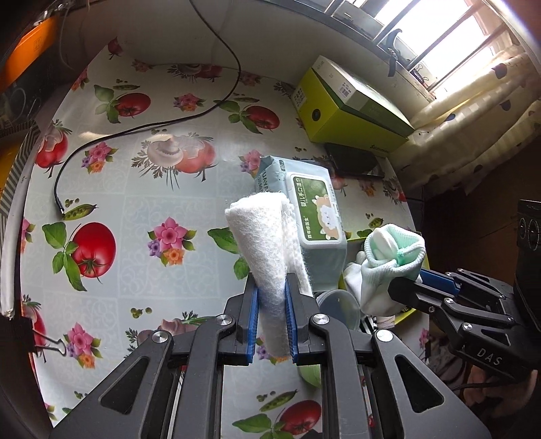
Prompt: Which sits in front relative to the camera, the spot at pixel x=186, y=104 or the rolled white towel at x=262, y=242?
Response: the rolled white towel at x=262, y=242

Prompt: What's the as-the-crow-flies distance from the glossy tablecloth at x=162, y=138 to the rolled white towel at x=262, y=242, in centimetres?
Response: 26.3cm

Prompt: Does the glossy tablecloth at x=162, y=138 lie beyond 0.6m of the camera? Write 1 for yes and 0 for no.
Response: 0

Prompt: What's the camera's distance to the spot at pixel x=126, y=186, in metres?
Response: 0.221m

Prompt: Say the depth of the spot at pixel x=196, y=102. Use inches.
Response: 12.2in

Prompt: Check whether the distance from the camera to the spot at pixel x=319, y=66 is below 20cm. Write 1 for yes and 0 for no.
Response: 0

